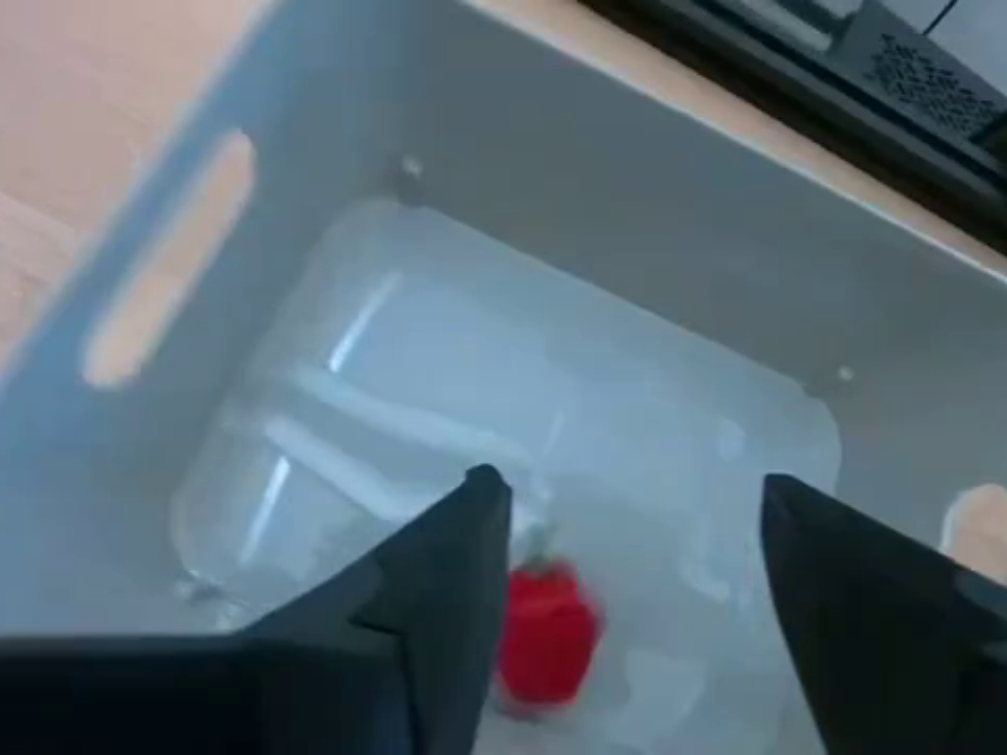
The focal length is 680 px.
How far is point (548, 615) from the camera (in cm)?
17.4
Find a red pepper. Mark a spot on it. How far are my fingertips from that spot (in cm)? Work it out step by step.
Where the fingertips would meet: at (647, 497), depth ≈ 10.9 cm
Red pepper: at (550, 626), depth ≈ 17.4 cm
Forward = object depth - fingertip depth = 17.4 - 10.9 = 6.5 cm
Right of the fingertips ≈ -1.8 cm
Down from the fingertips ≈ 4.4 cm
Straight-line distance = √(forward² + right² + down²) = √(6.5² + (-1.8)² + 4.4²) = 8.1 cm
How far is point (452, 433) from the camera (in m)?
0.20
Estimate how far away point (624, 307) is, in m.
0.22
